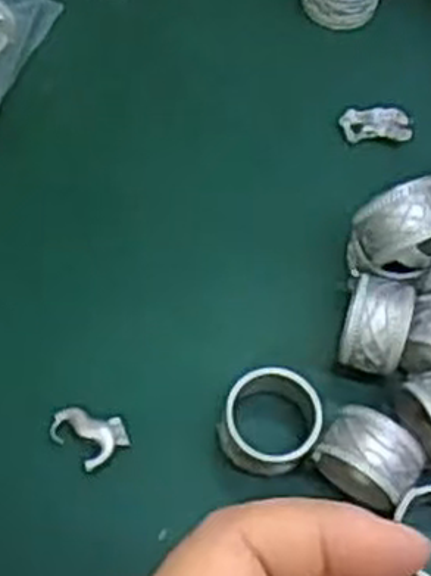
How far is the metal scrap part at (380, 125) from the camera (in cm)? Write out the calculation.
Endpoints: (338, 126), (412, 124)
Actual size: about 2.5 cm
Size in the image = sqrt((412 - 338)^2 + (126 - 124)^2) = 74 px
Focal length: about 1070 px
Depth = focal length * actual size / size in the image = 1070 * 2.5 / 74 = 36.1 cm
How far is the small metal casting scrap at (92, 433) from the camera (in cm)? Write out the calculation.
Endpoints: (50, 438), (130, 438)
Actual size: about 2.3 cm
Size in the image = 130 - 50 = 80 px
Depth = focal length * actual size / size in the image = 1070 * 2.3 / 80 = 30.8 cm
